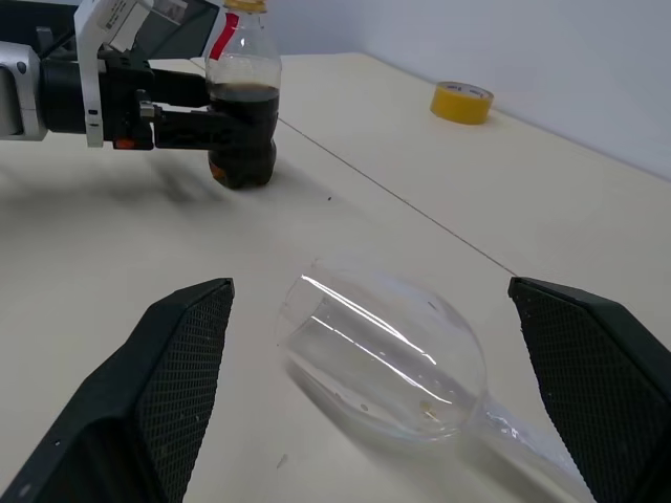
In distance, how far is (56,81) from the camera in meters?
0.264

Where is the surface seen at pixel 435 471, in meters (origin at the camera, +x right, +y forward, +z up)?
(0.048, 0.185, -0.098)

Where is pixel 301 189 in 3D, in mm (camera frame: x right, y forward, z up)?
(-25, 374, 58)

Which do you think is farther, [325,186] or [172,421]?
[325,186]

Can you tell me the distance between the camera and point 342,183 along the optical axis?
0.394 meters

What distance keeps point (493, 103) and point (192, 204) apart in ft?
1.835

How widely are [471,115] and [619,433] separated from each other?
0.597m

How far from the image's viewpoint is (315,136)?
47.8 cm

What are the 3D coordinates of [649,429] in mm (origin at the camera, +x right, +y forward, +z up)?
(47, 60, -26)

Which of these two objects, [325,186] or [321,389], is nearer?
[321,389]

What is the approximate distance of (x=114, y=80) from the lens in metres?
0.273

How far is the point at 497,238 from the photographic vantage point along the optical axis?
35.4cm

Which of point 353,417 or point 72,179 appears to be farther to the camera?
point 72,179

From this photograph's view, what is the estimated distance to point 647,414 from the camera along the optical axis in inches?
2.39

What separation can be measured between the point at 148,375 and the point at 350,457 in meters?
0.149

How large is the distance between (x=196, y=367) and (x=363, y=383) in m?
0.145

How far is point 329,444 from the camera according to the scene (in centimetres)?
18.8

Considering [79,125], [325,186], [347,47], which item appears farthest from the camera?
[347,47]

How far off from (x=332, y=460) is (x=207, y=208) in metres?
0.214

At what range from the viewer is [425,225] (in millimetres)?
355

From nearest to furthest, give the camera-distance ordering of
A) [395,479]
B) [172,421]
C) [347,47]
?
1. [172,421]
2. [395,479]
3. [347,47]

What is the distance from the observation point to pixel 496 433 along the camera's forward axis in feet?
0.653
